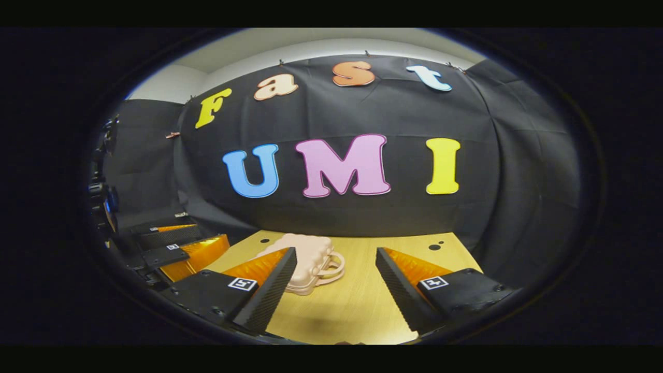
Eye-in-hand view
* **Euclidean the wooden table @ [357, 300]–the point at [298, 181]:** 58.4 centimeters
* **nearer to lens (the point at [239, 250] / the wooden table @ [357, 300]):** the wooden table @ [357, 300]
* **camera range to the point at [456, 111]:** 49.1 centimeters
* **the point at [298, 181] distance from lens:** 72.3 centimeters
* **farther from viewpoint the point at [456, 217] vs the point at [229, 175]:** the point at [229, 175]
